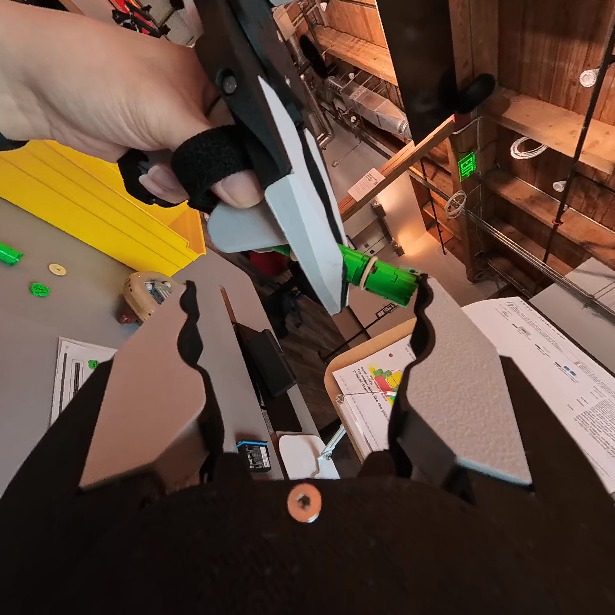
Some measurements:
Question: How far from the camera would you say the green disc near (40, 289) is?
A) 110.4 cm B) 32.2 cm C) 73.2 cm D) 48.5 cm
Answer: B) 32.2 cm

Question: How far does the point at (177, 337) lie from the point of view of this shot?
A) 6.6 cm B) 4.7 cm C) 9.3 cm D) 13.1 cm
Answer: C) 9.3 cm

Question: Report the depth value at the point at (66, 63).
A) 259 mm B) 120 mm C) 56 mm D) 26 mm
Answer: B) 120 mm

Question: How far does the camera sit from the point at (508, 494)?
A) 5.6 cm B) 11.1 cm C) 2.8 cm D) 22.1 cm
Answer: A) 5.6 cm

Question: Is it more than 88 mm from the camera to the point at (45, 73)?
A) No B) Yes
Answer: B) Yes

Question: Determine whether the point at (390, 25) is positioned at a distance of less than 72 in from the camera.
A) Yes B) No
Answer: B) No

